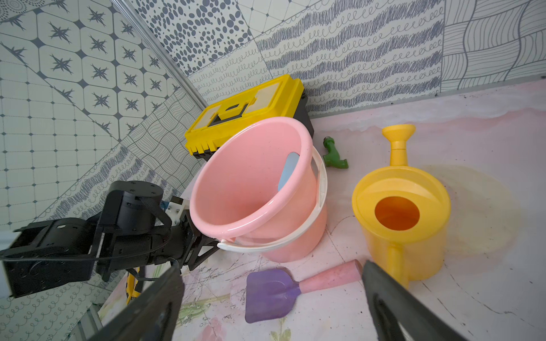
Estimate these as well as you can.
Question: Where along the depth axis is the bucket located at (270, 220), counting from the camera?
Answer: ~24.0cm

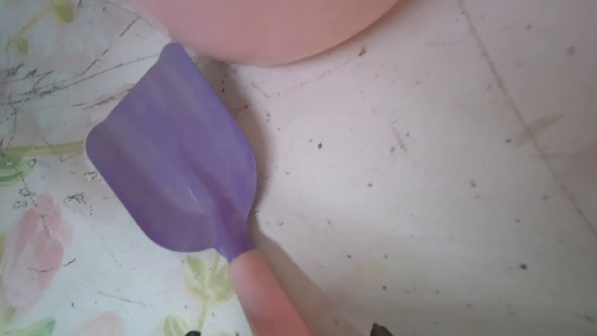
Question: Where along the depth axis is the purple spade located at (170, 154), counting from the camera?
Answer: ~13.2cm

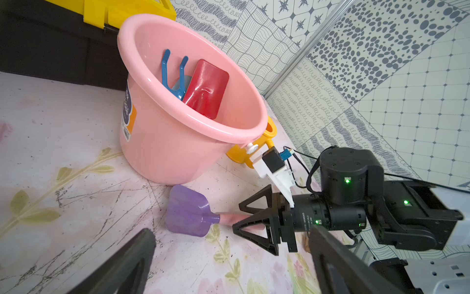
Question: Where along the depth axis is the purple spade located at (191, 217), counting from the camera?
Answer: ~26.6cm

